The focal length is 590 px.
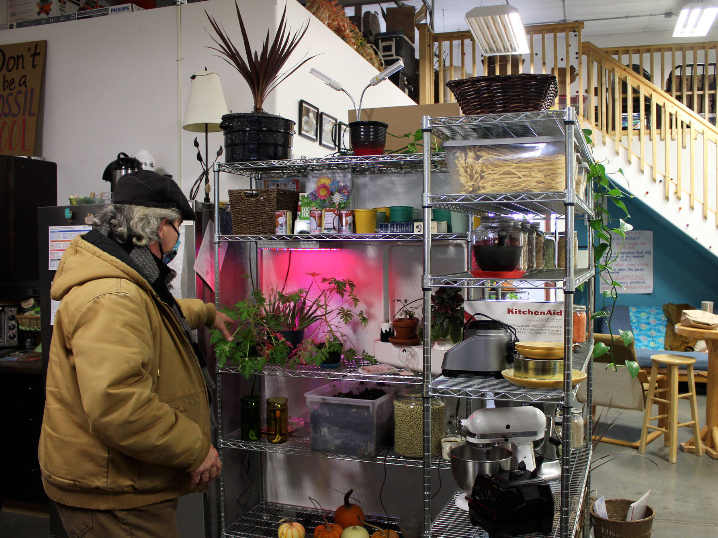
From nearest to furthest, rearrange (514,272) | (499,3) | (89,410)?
(89,410)
(514,272)
(499,3)

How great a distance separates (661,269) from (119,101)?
20.3 ft

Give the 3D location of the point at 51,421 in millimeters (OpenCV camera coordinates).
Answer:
(-883, 440, 1723)

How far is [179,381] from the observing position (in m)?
1.85

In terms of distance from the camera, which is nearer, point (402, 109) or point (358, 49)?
point (402, 109)

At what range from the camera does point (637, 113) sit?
7081 millimetres

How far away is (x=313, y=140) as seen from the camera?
11.4ft

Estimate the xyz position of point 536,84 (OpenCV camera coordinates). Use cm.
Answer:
(61, -64, 200)

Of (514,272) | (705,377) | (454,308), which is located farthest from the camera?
(705,377)

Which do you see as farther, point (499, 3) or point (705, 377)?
point (499, 3)

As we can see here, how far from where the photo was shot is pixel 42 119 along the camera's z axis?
3.63 meters

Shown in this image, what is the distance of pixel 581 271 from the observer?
2613mm

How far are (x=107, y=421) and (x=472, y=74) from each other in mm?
5386

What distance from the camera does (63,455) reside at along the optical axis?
66.5 inches

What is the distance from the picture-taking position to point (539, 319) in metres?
2.57

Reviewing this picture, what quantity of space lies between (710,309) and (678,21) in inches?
128

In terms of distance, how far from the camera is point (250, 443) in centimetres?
271

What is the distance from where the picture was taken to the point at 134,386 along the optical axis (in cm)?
158

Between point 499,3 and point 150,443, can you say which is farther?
point 499,3

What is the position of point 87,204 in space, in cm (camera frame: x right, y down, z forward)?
(-139, -33, 305)

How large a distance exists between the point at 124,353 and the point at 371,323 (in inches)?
60.8

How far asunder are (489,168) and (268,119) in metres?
1.10

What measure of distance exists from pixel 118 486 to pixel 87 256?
657mm
